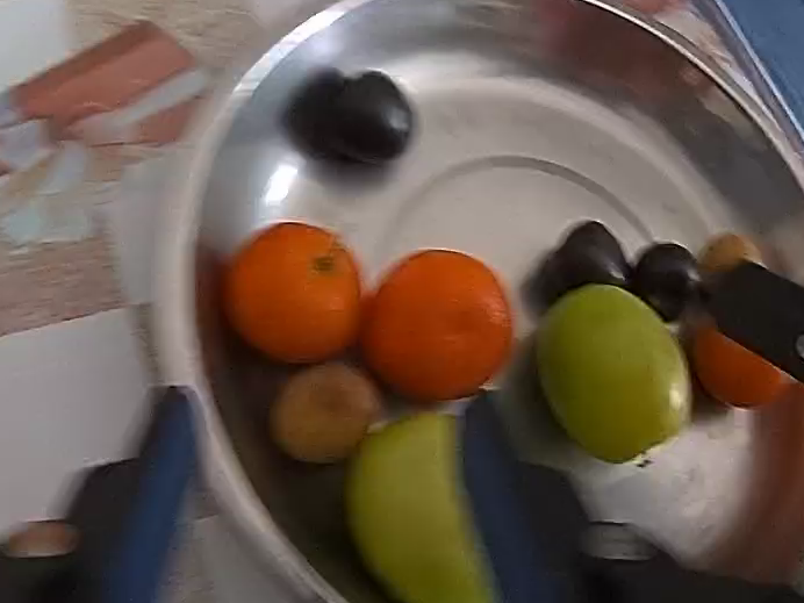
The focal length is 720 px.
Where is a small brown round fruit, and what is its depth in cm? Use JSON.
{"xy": [322, 413], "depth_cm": 16.8}
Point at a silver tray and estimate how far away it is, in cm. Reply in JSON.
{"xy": [554, 108], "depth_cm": 25.2}
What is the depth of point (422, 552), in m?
0.147
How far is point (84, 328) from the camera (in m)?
0.187
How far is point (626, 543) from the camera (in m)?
0.077
